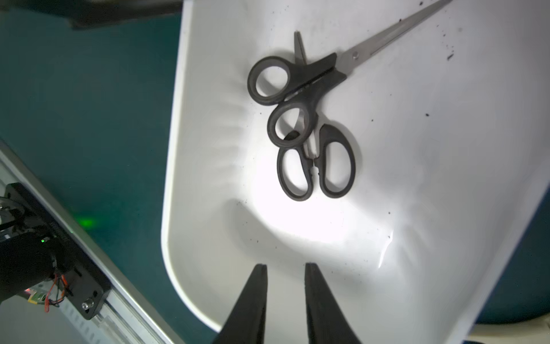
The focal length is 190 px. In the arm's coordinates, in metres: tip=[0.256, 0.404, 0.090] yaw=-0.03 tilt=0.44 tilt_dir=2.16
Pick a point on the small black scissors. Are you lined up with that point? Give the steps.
Small black scissors: pixel (312, 79)
Going straight down, the gripper lands at: (299, 225)
Offset right in the image ~ 0.009 m
Offset up in the image ~ 0.105 m
Image right, in the arm's axes = (cos(yaw), sin(yaw)) = (cos(-0.03), sin(-0.03)) = (1.000, -0.030)
Image up, in the arm's axes = (-sin(yaw), cos(yaw)) = (0.030, 1.000)
Move = offset right * image right + offset up * image up = 0.009 * (1.000, -0.030) + 0.105 * (0.030, 1.000) = (0.012, 0.105) m
New position = tip + move = (0.256, 0.404) + (0.012, 0.105) = (0.268, 0.509) m
Length of the move = sqrt(0.012**2 + 0.105**2) = 0.106 m
Lined up (within 0.02 m)? 0.106 >= 0.02, so no
